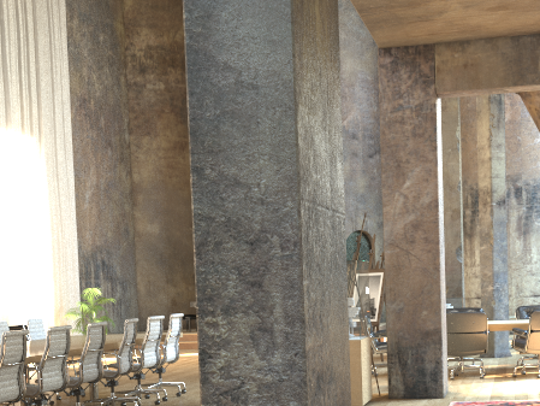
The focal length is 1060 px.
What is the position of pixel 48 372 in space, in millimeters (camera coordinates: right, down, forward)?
(-2039, 1551, 9602)

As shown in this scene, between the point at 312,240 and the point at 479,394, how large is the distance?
26.1 ft

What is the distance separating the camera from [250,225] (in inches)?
167

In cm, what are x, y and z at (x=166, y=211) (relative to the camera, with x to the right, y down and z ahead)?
(-265, 24, 2731)

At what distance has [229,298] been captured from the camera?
4238mm

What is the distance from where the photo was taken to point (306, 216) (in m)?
4.30

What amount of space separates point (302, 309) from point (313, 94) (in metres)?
0.96

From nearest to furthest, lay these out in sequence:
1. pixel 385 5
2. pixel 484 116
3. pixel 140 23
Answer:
pixel 385 5 → pixel 484 116 → pixel 140 23

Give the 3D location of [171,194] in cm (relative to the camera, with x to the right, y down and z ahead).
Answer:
(-253, -19, 2743)

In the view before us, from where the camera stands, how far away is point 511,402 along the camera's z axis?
1078cm

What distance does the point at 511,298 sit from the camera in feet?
80.4

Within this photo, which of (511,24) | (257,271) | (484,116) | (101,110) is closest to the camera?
(257,271)

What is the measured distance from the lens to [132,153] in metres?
27.1

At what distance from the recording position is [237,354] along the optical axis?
13.8 ft

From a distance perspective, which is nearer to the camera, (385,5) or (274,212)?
(274,212)

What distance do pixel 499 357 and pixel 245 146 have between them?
547 inches

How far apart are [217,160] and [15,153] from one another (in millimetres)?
16871

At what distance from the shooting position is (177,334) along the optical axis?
1326 cm

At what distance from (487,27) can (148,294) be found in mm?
17070

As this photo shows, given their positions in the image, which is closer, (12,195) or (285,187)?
(285,187)

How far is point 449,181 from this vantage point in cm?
1860

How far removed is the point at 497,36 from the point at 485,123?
6.16 m

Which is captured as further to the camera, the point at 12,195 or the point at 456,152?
the point at 12,195
